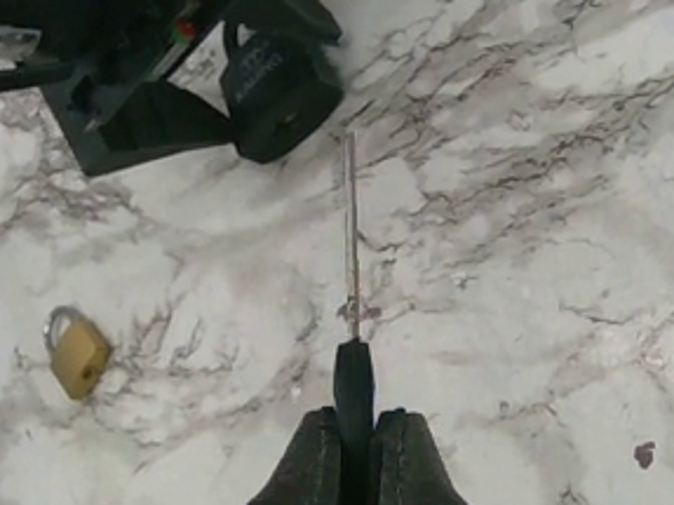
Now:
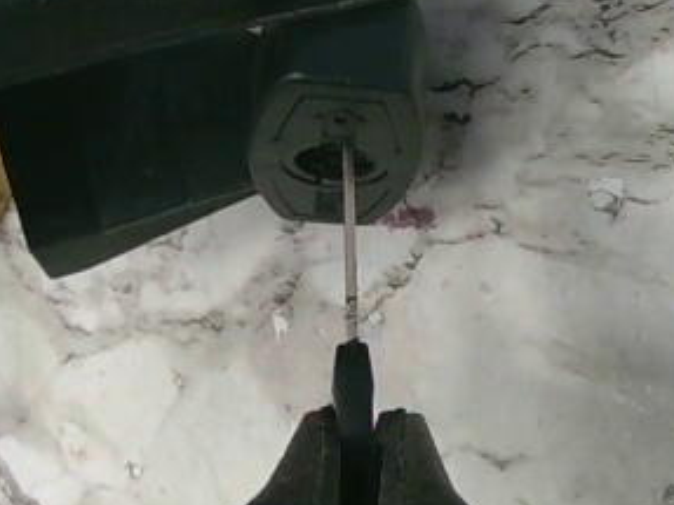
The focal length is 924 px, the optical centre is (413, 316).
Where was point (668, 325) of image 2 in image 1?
[491, 327]
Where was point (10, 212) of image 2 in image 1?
[99, 383]
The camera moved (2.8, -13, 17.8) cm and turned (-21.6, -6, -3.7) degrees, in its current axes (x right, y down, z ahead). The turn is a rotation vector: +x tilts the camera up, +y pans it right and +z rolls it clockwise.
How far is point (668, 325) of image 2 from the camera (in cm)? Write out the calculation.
In image 1: (491, 327)
Lens distortion: small
Without the rotation = (491, 327) rotated by (21.6, 6, 3.7) degrees = (611, -31)
Shift in y = -31 − 325 = -356 px
Pixels from centre = -31 − 316 = -347 px
Depth = (focal length × move down − pixels from centre × move ahead) ÷ shift = (924 × (-13) − (-347) × 17.8) ÷ (-356) = (-12012 − (-6176.6)) ÷ (-356) = -5835.4 ÷ (-356) = 16.4 cm
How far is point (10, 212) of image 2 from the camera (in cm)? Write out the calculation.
In image 1: (99, 383)
Lens distortion: small
Without the rotation = (99, 383) rotated by (21.6, 6, 3.7) degrees = (200, 11)
Shift in y = 11 − 212 = -201 px
Pixels from centre = 11 − 316 = -305 px
Depth = (focal length × move down − pixels from centre × move ahead) ÷ shift = (924 × (-13) − (-305) × 17.8) ÷ (-201) = (-12012 − (-5429)) ÷ (-201) = -6583 ÷ (-201) = 32.8 cm
